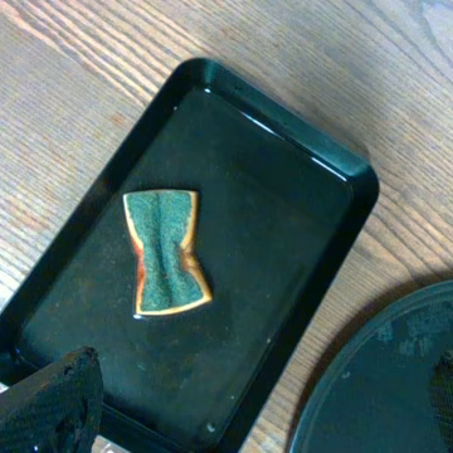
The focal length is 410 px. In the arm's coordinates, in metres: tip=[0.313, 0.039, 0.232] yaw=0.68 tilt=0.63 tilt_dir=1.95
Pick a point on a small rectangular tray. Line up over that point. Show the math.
Small rectangular tray: pixel (218, 144)
Spot straight below the gripper: (201, 311)
Gap right in the image ~ 0.009 m
Gap up in the image ~ 0.138 m
Image right, in the arm's axes = (cos(yaw), sin(yaw)) = (cos(0.68), sin(0.68)) = (0.778, 0.629)
Image up, in the arm's axes = (-sin(yaw), cos(yaw)) = (-0.629, 0.778)
Move = gap right * image right + gap up * image up = 0.009 * (0.778, 0.629) + 0.138 * (-0.629, 0.778) = (-0.080, 0.113) m
Goal = tip + move = (0.313, 0.039) + (-0.080, 0.113) = (0.233, 0.152) m
Distance to move = sqrt((-0.080)**2 + 0.113**2) = 0.138 m
Lined up already (within 0.02 m)? 0.138 >= 0.02, so no
